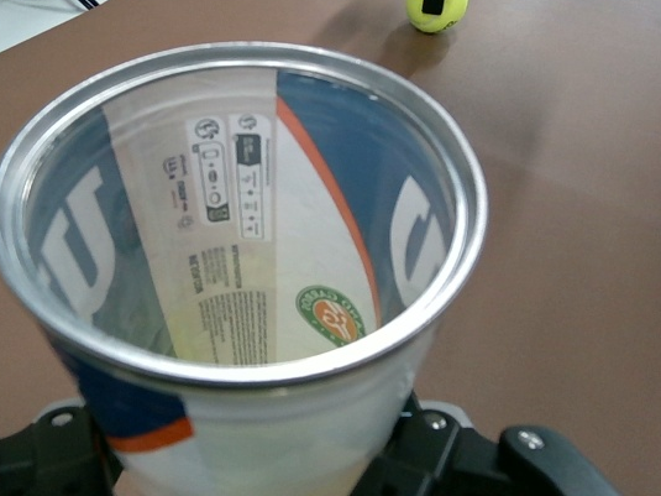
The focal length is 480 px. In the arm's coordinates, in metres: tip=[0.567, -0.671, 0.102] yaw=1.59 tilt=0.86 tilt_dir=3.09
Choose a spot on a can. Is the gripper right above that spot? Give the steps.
Can: at (237, 273)
Spot straight below the gripper: (258, 471)
Error right in the picture ≈ -0.009 m
Error up in the picture ≈ 0.031 m
Picture right, in the arm's axes = (cos(yaw), sin(yaw)) = (cos(1.59), sin(1.59)) = (-0.019, 1.000)
Picture up, in the arm's axes = (-sin(yaw), cos(yaw)) = (-1.000, -0.019)
Move = error right × picture right + error up × picture up = -0.009 × (-0.019, 1.000) + 0.031 × (-1.000, -0.019) = (-0.031, -0.010) m
Goal = tip + move = (0.567, -0.671) + (-0.031, -0.010) = (0.536, -0.681) m
Distance to move = √((-0.031)² + (-0.010)²) = 0.033 m
Lined up (within 0.02 m)? 0.033 ≥ 0.02, so no
